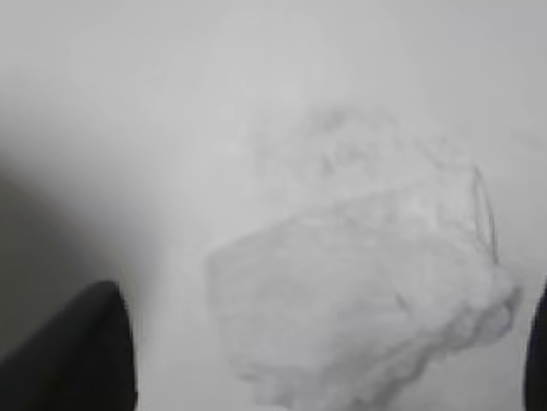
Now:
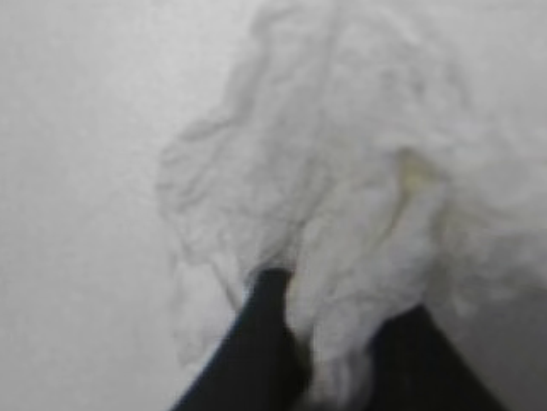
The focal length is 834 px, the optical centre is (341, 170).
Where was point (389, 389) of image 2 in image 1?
on the gripper
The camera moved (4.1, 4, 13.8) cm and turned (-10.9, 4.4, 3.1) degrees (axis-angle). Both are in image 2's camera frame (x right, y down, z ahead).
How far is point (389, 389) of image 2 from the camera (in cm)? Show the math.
Same point in image 1: it moves with the camera, so can't triangulate
Estimated depth: about 8.9 cm
